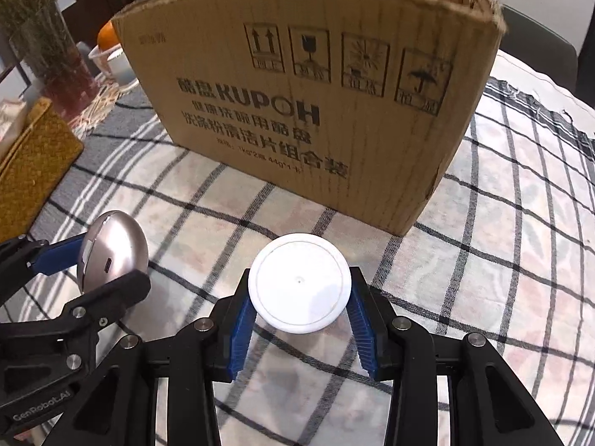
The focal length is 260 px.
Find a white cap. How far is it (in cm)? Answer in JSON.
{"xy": [300, 276], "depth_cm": 9.4}
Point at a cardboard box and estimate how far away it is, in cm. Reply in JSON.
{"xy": [333, 79], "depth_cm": 9.2}
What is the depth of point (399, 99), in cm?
8.4
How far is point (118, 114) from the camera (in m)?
0.30
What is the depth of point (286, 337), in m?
0.15
